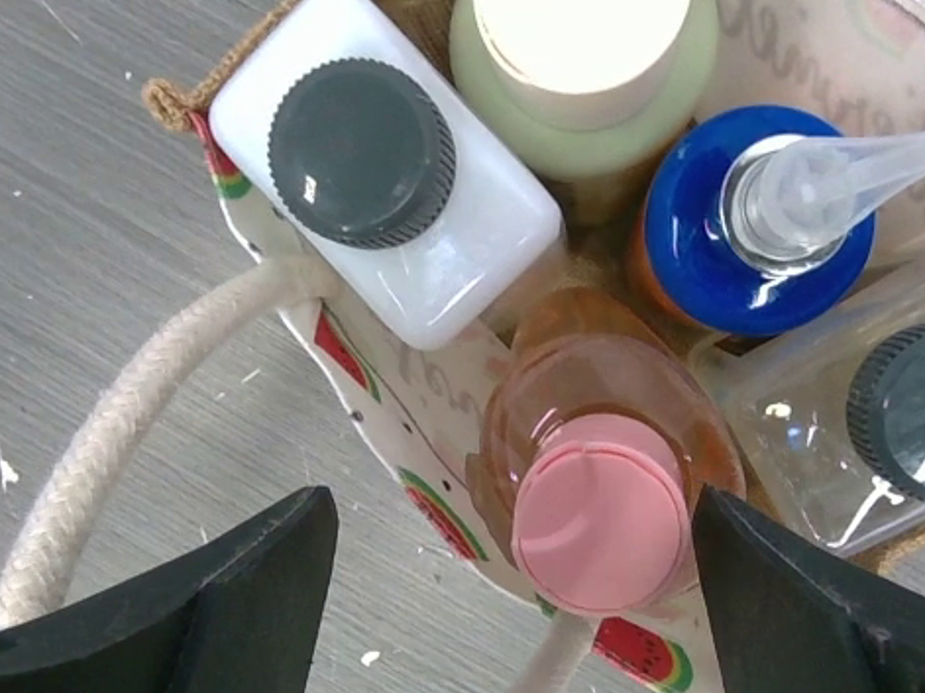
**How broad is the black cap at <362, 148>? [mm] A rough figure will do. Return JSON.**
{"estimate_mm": 36}

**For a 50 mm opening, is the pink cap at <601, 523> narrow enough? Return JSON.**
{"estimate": true}

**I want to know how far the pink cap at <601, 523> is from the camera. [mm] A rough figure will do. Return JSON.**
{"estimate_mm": 128}

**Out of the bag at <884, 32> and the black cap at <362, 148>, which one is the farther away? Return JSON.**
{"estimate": "bag"}

